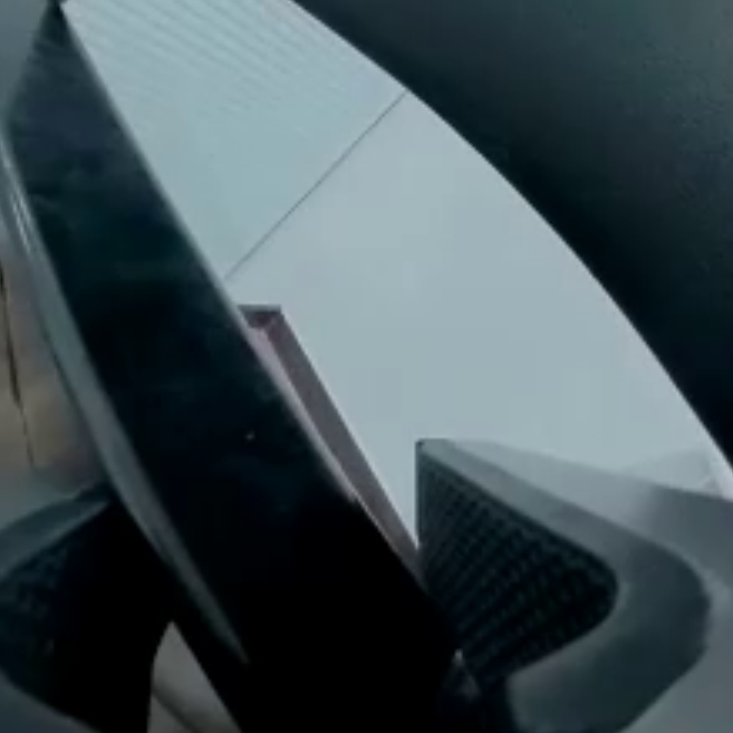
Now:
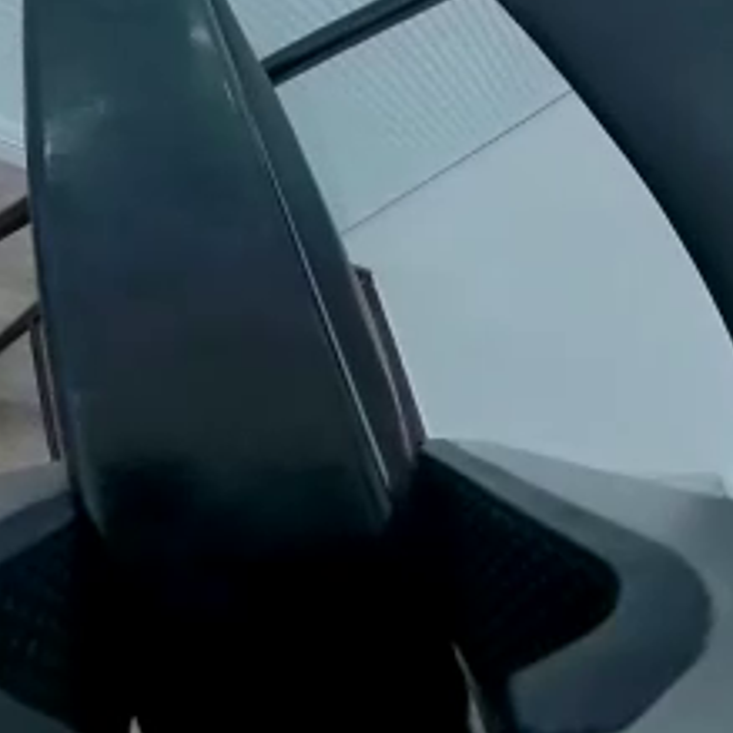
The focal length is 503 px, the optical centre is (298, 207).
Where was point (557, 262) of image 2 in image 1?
[468, 255]
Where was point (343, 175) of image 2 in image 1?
[201, 215]
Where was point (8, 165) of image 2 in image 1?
out of view
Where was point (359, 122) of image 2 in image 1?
[193, 152]
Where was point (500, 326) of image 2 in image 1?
[425, 339]
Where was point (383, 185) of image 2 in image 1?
[255, 215]
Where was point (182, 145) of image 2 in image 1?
moved
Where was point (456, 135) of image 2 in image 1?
[318, 140]
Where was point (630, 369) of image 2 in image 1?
[582, 355]
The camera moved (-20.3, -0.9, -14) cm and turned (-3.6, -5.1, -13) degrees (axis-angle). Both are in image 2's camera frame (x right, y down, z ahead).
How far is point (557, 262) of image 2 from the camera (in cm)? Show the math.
In image 1: (468, 255)
Lens distortion: too large to triangulate
Estimated depth ≈ 114.1 cm
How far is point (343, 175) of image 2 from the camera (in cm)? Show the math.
In image 1: (201, 215)
Lens distortion: small
Corrected for the turn = (201, 215) rotated by (3.6, 5.1, 13) degrees = (250, 167)
Disparity in x = 250 − 343 = -93 px
Pixels from centre = 250 − 298 = -48 px
Depth = (focal length × move right − pixels from centre × move ahead) ÷ disparity = (503 × (-20.3) − (-48) × (-14)) ÷ (-93) = (-10210.9 − 672) ÷ (-93) = -10882.9 ÷ (-93) = 117.0 cm
